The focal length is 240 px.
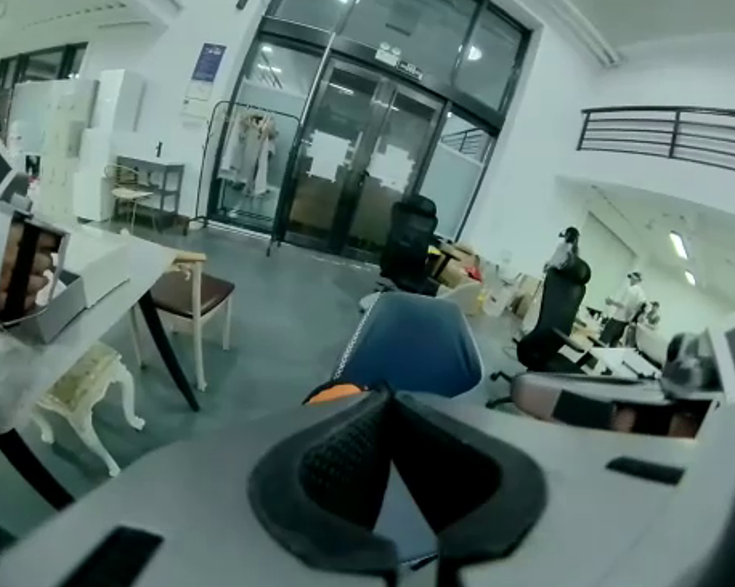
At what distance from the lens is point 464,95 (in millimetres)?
2491

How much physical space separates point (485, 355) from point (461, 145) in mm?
2817

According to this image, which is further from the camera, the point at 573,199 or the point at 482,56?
the point at 573,199

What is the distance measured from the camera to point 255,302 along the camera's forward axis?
1.793m

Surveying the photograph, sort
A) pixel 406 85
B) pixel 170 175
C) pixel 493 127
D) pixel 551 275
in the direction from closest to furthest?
pixel 551 275
pixel 170 175
pixel 406 85
pixel 493 127

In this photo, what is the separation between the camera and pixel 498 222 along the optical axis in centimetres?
304.8

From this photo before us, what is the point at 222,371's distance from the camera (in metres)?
1.156

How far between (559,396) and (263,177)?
2.855m

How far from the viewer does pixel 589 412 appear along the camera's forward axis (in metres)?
0.103

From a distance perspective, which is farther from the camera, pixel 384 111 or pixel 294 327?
pixel 384 111

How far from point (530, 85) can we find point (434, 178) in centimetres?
203.0

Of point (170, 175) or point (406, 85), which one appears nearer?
point (170, 175)

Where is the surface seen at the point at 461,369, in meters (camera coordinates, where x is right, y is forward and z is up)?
(0.276, 0.680, -0.231)

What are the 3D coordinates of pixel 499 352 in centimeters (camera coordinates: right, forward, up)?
(133.5, 224.5, -61.7)

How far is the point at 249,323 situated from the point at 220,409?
2.272ft

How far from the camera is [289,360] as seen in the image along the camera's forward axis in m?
1.407

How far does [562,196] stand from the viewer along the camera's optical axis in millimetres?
3032

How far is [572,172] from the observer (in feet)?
8.803

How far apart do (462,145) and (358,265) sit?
229.1 centimetres

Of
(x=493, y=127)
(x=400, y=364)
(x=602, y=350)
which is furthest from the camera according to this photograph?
(x=493, y=127)

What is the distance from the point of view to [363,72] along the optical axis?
2.300 metres

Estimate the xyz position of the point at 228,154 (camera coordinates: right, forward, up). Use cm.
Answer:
(-148.1, 213.5, 142.4)

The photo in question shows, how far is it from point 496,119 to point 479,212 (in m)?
1.432
